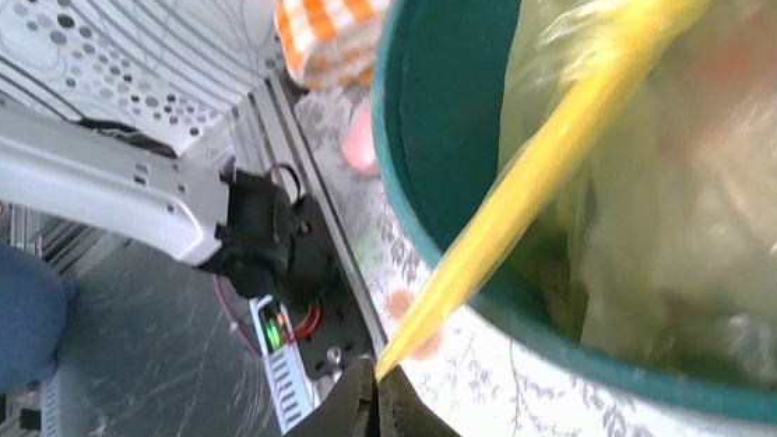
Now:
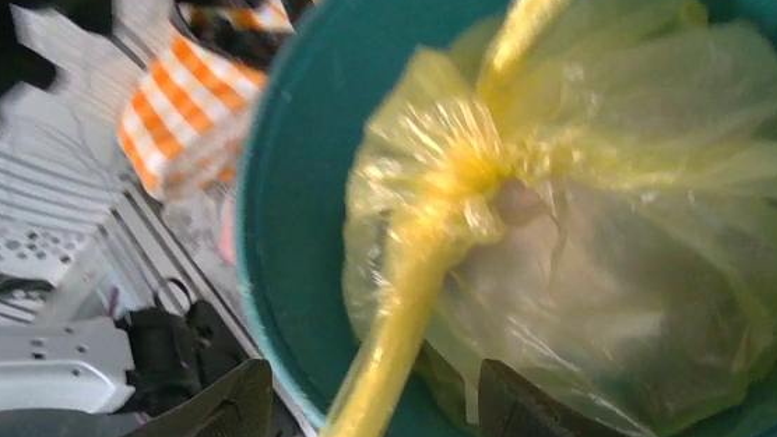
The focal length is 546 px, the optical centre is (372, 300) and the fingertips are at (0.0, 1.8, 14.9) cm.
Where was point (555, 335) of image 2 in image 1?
out of view
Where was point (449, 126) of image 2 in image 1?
out of view
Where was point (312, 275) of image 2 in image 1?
[457, 120]
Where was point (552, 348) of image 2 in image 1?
out of view
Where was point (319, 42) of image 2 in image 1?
out of view
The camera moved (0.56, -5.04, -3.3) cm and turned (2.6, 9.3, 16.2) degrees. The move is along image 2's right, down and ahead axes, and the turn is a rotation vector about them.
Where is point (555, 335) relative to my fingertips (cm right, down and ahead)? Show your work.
Match in image 1: out of view, so can't triangulate
Depth ~ 20.0 cm
Right of the camera = (x - centre x) * depth / focal length = (555 - 372) * 20.0 / 546 = 6.7 cm
Down from the camera = (y - centre y) * depth / focal length = (335 - 300) * 20.0 / 546 = 1.3 cm
Offset = (right, down, depth) - fingertips = (6.7, 1.3, 20.0) - (0.0, 1.8, 14.9) = (6.7, -0.5, 5.1) cm
Would the fingertips close on that exact spot? no
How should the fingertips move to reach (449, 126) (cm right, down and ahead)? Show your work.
Match in image 1: out of view, so can't triangulate
Depth ~ 17.9 cm
Right of the camera = (x - centre x) * depth / focal length = (449 - 372) * 17.9 / 546 = 2.5 cm
Down from the camera = (y - centre y) * depth / focal length = (126 - 300) * 17.9 / 546 = -5.7 cm
Offset = (right, down, depth) - fingertips = (2.5, -5.7, 17.9) - (0.0, 1.8, 14.9) = (2.5, -7.5, 3.0) cm
Would the fingertips close on that exact spot? no
